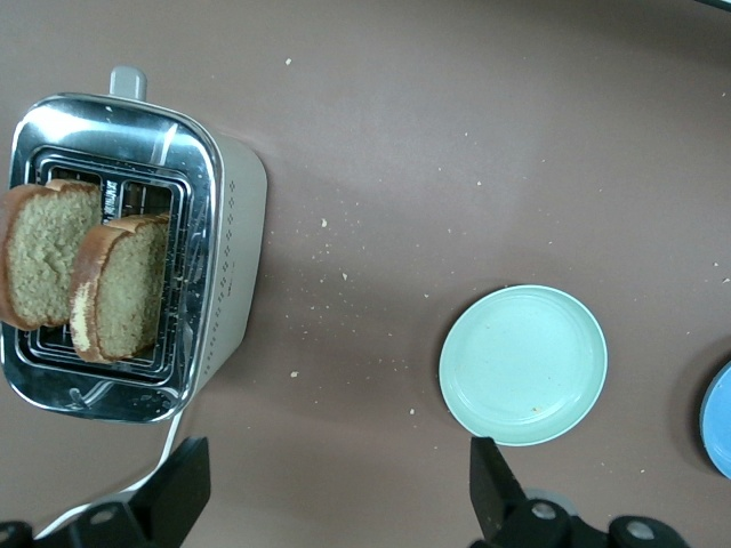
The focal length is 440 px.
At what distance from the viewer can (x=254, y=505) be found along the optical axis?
0.564 meters

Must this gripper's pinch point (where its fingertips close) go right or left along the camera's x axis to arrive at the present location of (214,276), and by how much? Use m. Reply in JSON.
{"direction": "left", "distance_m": 0.110}

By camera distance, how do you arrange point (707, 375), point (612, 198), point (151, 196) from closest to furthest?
point (151, 196)
point (612, 198)
point (707, 375)

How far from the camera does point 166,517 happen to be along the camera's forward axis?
0.119m

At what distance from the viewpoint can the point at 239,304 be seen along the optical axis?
1.468 feet

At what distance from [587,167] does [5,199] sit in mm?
534

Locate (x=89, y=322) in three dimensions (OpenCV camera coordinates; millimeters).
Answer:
(-183, 29, 287)

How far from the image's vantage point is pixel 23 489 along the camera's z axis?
55.4 centimetres

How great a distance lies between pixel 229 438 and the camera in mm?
548

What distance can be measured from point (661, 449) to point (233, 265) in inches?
22.54

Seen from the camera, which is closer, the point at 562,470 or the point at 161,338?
the point at 161,338

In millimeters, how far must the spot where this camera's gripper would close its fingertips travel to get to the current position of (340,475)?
438

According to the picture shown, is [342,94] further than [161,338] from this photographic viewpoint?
Yes

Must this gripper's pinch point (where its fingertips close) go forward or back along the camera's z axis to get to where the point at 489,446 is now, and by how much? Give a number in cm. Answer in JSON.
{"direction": "back", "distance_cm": 2.6}

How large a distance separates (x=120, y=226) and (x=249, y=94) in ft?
0.793

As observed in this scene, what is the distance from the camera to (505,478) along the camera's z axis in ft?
0.392

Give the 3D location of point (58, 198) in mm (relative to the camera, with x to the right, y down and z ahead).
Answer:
(-216, -56, 305)

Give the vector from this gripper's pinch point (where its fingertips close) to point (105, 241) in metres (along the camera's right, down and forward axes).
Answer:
(-0.162, -0.087, 0.124)

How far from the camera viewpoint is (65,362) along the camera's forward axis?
1.116ft

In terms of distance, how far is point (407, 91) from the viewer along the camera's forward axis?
1.584 feet

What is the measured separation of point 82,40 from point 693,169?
0.690 m

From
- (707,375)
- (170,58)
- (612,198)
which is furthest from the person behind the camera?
(707,375)

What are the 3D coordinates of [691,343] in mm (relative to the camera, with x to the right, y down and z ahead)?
(396, 79, 539)

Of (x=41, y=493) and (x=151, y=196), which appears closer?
(x=151, y=196)

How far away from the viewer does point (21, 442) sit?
0.543 meters

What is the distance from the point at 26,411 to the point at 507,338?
59.1cm

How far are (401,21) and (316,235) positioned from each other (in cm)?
24.8
